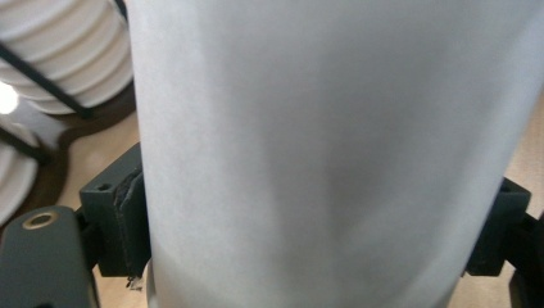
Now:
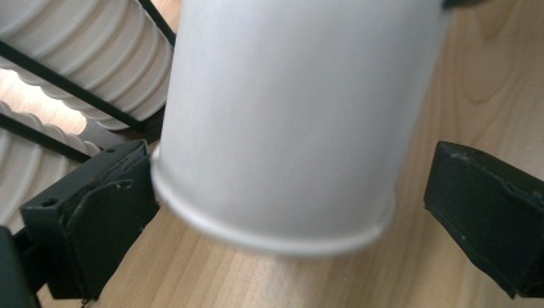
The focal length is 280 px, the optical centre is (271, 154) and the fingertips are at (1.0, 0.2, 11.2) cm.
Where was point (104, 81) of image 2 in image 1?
[51, 56]
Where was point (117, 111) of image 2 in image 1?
[62, 92]
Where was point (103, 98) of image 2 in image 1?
[47, 75]
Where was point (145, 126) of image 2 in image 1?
[92, 113]
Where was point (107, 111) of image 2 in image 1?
[51, 90]
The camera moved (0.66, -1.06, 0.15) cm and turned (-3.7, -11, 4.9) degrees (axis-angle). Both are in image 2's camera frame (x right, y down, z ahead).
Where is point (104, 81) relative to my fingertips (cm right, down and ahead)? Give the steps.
Match in image 1: (51, 56)
Lens distortion: small
Without the rotation = (51, 56) rotated by (3.7, 11, -4.9) degrees = (117, 64)
Disparity in y = 64 - 81 = -17 px
Pixels from centre = 64 - 154 = -90 px
Depth = (focal length · move down - pixels from centre · move ahead) / disparity = (280 · (-1.06) - (-90) · 0.15) / (-17) = (-296.8 - (-13.5)) / (-17) = -283.3 / (-17) = 16.7 cm
Right of the camera = (x - centre x) · depth / focal length = (104 - 271) · 16.7 / 280 = -10.0 cm
Down from the camera = (y - centre y) · depth / focal length = (81 - 154) · 16.7 / 280 = -4.4 cm
From the fingertips = (right, down, depth) - fingertips = (-10.0, -4.4, 16.7) - (1.0, 0.2, 11.2) = (-11.0, -4.6, 5.5) cm
If I closed now, would that point be between the fingertips? no
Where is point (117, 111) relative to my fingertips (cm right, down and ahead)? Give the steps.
Match in image 1: (62, 92)
Lens distortion: small
Without the rotation = (62, 92) rotated by (3.7, 11, -4.9) degrees = (129, 95)
Disparity in y = 95 - 111 = -16 px
Pixels from centre = 95 - 154 = -59 px
Depth = (focal length · move down - pixels from centre · move ahead) / disparity = (280 · (-1.06) - (-59) · 0.15) / (-16) = (-296.8 - (-8.85)) / (-16) = -287.95 / (-16) = 18.0 cm
Right of the camera = (x - centre x) · depth / focal length = (117 - 271) · 18.0 / 280 = -9.9 cm
Down from the camera = (y - centre y) · depth / focal length = (111 - 154) · 18.0 / 280 = -2.8 cm
From the fingertips = (right, down, depth) - fingertips = (-9.9, -2.8, 18.0) - (1.0, 0.2, 11.2) = (-10.9, -3.0, 6.8) cm
If I closed now, would that point be between the fingertips? no
